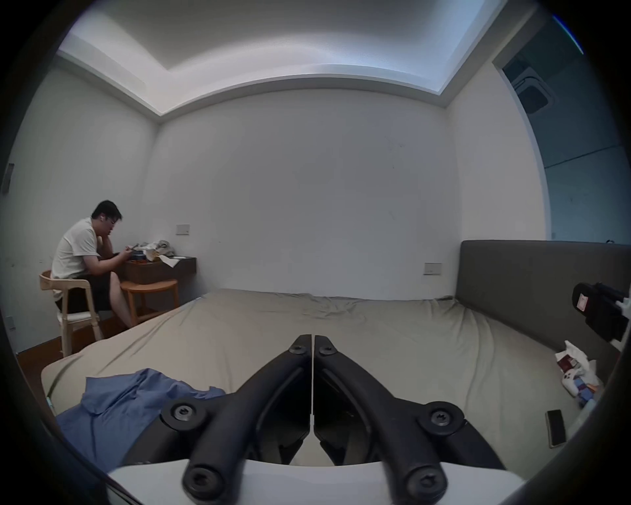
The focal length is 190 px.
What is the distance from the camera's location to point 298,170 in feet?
4.414

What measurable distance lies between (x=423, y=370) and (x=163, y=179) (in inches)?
97.45

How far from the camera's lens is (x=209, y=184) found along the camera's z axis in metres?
1.397

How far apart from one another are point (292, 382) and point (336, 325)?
897 mm

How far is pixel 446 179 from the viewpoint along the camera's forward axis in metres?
1.265

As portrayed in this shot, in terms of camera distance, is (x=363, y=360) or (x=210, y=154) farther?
(x=210, y=154)

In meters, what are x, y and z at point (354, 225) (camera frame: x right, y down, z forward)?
(0.285, -0.206, 1.342)

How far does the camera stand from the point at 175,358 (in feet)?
1.513

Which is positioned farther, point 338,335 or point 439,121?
point 439,121

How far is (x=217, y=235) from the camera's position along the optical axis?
1.414 meters

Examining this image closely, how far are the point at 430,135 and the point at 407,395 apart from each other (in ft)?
6.088

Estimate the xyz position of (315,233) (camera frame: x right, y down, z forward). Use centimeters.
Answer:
(0.1, -14.3, 136.3)

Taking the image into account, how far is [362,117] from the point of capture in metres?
1.290

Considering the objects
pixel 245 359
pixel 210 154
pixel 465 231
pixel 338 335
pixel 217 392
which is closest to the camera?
pixel 217 392

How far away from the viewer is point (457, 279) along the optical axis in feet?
4.087

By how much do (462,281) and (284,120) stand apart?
6.500ft

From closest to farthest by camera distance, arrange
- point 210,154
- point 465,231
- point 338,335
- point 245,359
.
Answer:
point 245,359, point 338,335, point 465,231, point 210,154

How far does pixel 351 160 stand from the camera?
1.317m

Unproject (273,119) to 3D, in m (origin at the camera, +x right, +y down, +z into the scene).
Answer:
(-0.371, -1.171, 1.337)

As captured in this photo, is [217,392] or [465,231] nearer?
[217,392]

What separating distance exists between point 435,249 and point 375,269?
541mm

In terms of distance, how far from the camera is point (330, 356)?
0.267 feet

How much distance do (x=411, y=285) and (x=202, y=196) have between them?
1.905 meters
